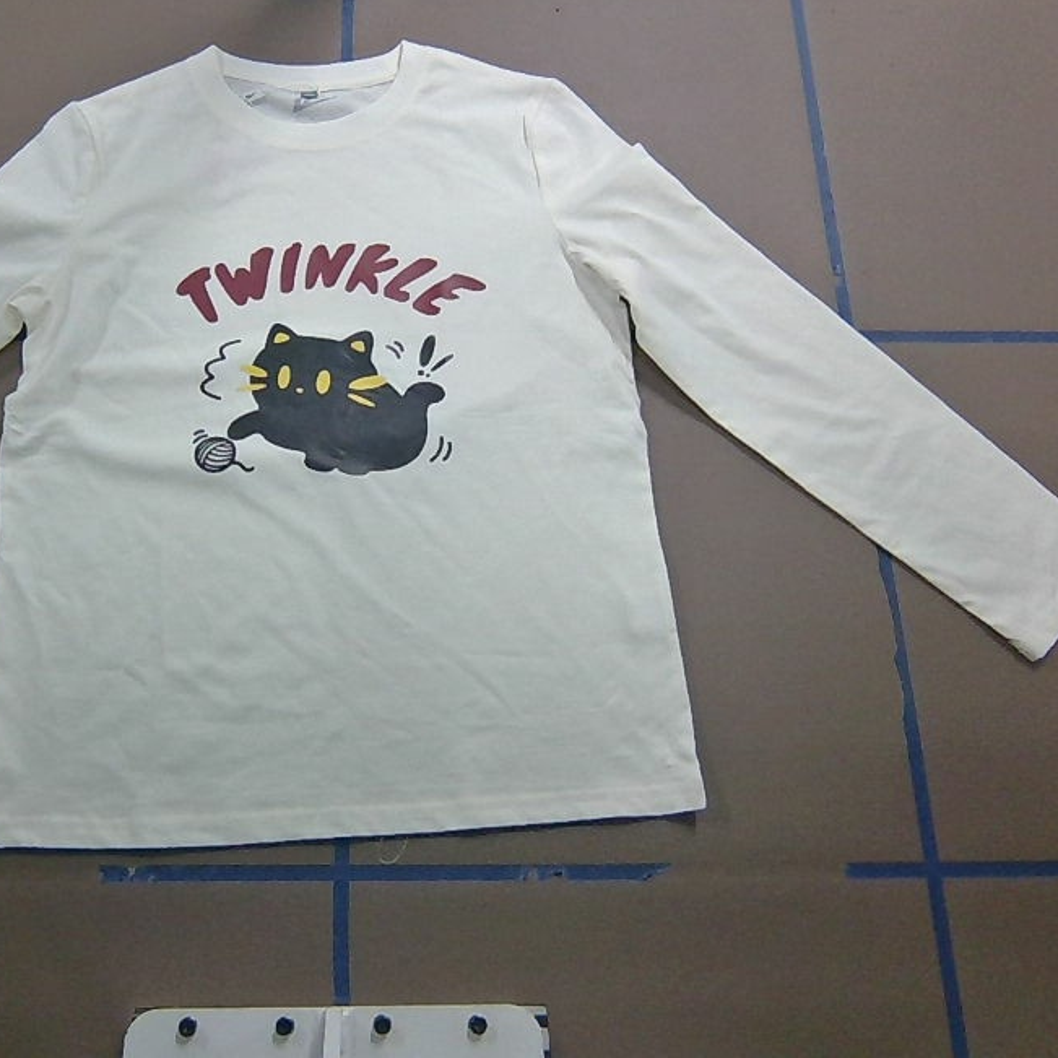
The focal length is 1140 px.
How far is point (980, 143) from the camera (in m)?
0.975
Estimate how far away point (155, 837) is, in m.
0.761
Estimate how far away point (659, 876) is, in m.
0.761
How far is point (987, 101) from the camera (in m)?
0.985
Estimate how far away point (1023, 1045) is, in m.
0.729
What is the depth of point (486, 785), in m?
0.775
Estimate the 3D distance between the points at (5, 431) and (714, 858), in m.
0.592
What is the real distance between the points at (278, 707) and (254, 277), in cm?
34.5
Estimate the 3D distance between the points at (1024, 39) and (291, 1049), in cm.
102.8
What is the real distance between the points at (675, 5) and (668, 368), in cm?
37.0
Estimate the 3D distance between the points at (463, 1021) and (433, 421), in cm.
41.1
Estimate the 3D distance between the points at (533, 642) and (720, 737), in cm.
14.4
